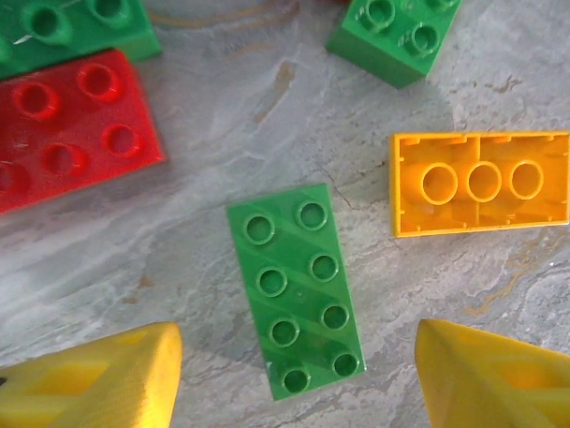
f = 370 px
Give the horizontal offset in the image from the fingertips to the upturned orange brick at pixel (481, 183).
right: 6.2 cm

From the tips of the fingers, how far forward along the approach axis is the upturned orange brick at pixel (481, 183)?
about 4.5 cm

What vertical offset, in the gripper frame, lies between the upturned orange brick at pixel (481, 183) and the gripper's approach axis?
up: 2.5 cm

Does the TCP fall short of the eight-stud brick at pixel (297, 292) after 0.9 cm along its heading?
yes

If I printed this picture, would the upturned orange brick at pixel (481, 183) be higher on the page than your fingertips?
yes

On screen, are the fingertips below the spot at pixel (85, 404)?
no

